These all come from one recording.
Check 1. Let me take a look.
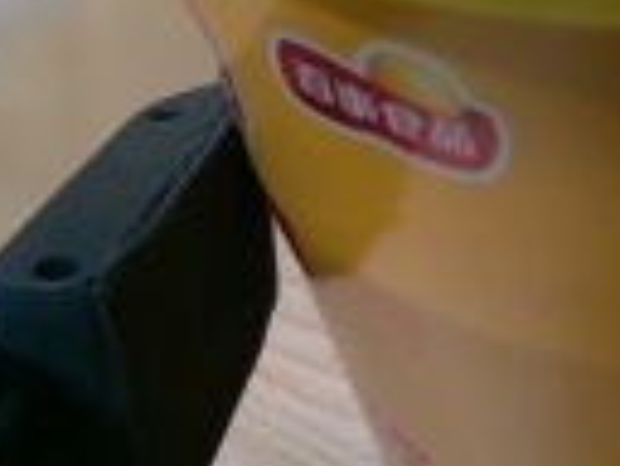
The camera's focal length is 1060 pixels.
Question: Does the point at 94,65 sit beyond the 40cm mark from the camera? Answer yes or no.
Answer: No

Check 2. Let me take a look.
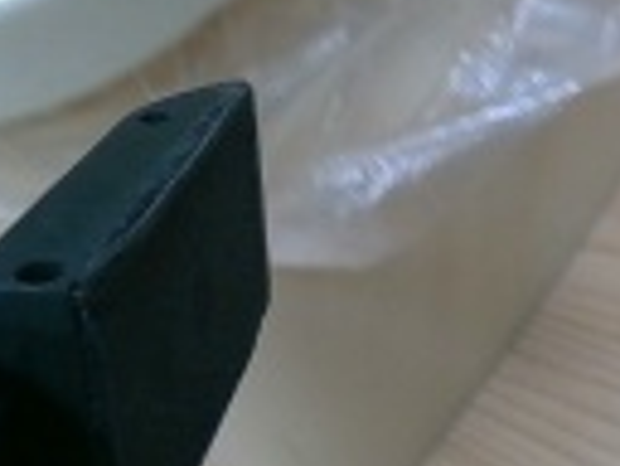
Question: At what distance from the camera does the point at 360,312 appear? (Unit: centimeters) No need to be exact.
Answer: 20cm

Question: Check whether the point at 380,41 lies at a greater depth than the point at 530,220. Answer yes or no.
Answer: No

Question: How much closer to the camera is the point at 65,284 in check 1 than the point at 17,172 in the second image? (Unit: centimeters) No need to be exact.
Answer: 8cm

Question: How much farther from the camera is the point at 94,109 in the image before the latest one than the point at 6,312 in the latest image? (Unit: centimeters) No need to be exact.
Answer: 10cm

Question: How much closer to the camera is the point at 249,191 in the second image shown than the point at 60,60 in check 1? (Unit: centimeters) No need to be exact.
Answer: 6cm

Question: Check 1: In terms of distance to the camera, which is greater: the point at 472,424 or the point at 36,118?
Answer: The point at 36,118

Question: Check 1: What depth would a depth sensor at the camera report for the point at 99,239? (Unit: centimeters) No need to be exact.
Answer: 8cm

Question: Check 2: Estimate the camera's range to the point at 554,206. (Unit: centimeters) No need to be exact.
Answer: 24cm

